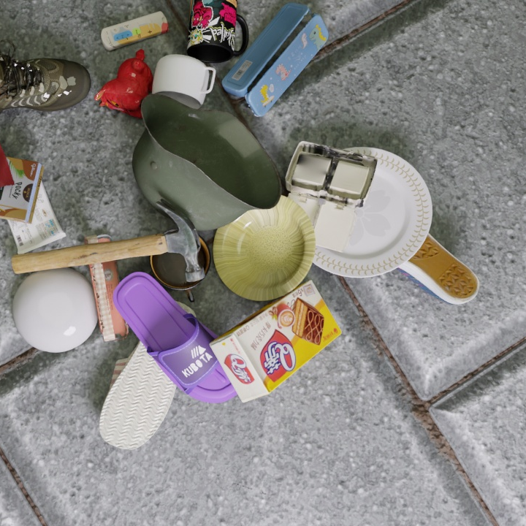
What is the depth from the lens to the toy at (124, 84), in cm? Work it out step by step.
Edge pixels: (142, 49), (120, 111)
Actual size parallel to the image plane ~ 11.6 cm
Apparent size = sqrt((142 - 120)**2 + (111 - 49)**2) = 66 px
Focal length ~ 670 px
Distance = focal length * actual size / apparent size = 670 * 11.6 / 66 = 117.8 cm
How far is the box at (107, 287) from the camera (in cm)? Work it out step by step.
Edge pixels: (96, 235), (115, 340)
Actual size parallel to the image plane ~ 18.2 cm
Apparent size = sqrt((115 - 96)**2 + (340 - 235)**2) = 107 px
Distance = focal length * actual size / apparent size = 670 * 18.2 / 107 = 114.0 cm
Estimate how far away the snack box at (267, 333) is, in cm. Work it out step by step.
Edge pixels: (227, 376), (329, 309)
Actual size parallel to the image plane ~ 19.9 cm
Apparent size = sqrt((329 - 227)**2 + (376 - 309)**2) = 122 px
Distance = focal length * actual size / apparent size = 670 * 19.9 / 122 = 109.3 cm
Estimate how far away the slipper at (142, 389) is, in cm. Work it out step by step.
Edge pixels: (142, 342), (106, 442)
Actual size parallel to the image plane ~ 18.1 cm
Apparent size = sqrt((142 - 106)**2 + (442 - 342)**2) = 106 px
Distance = focal length * actual size / apparent size = 670 * 18.1 / 106 = 114.4 cm
